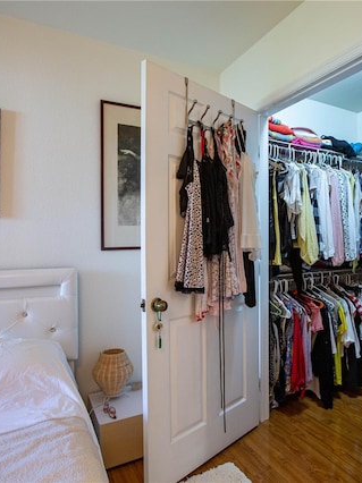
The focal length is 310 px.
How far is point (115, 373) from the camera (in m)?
1.85
